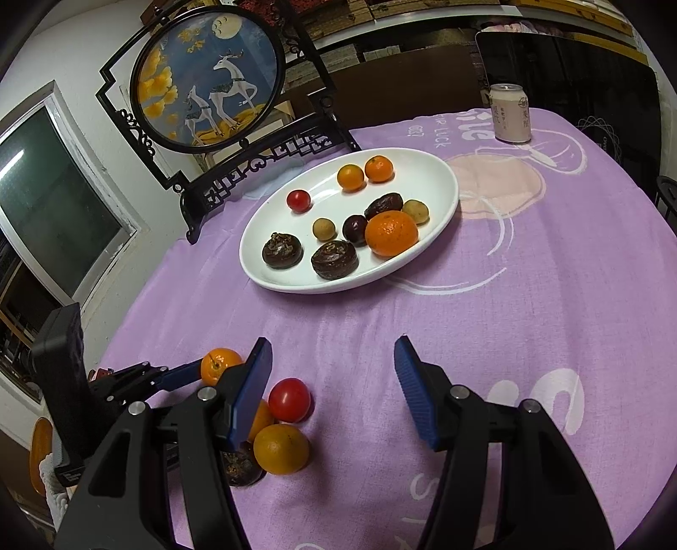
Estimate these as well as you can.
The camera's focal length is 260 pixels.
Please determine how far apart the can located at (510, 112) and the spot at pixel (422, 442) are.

Approximately 41.7 centimeters.

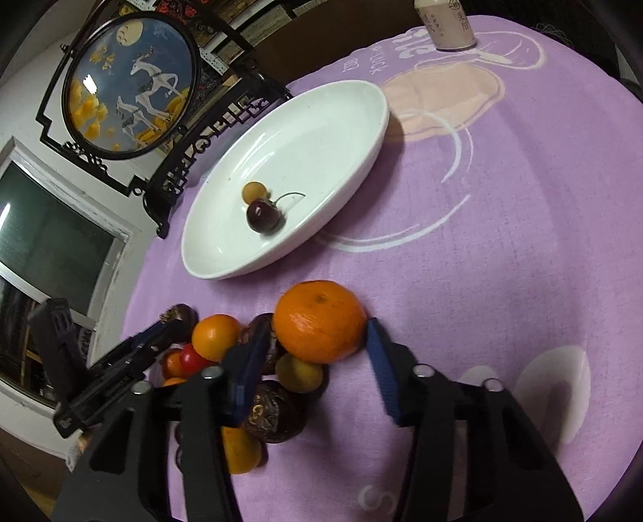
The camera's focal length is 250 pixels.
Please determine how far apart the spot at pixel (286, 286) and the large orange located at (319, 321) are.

Approximately 7.3 centimeters.

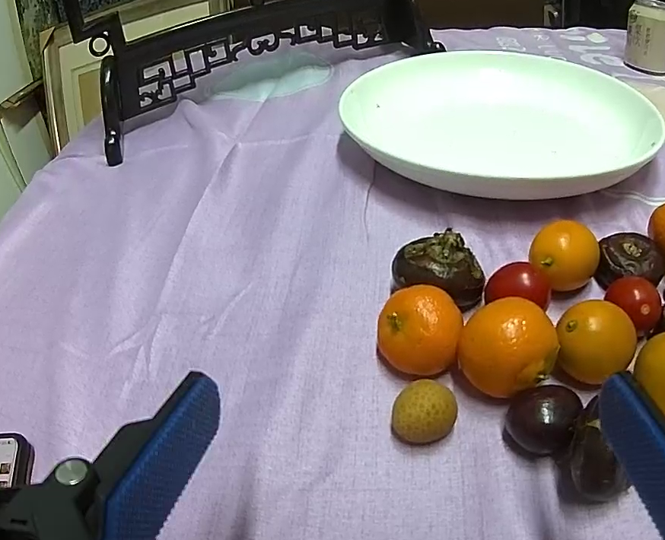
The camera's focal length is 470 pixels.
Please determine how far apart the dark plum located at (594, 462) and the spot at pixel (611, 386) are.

Approximately 5.2 centimeters.

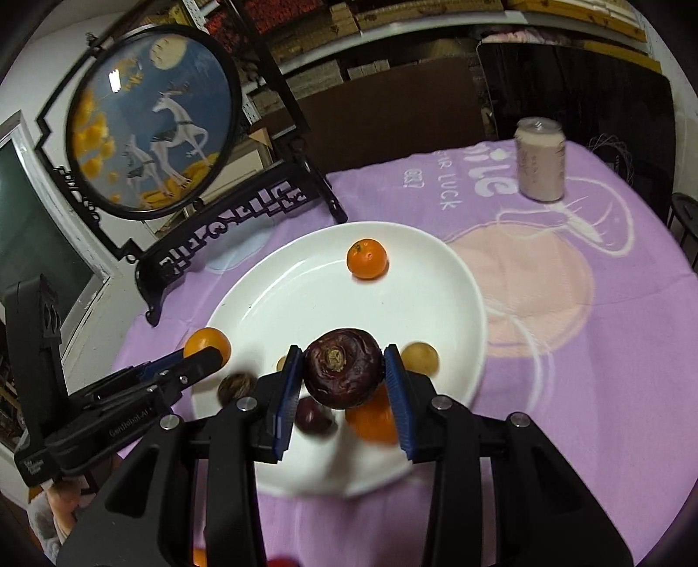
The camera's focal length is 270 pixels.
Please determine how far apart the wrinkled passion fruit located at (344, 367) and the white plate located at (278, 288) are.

Approximately 19.5 centimeters.

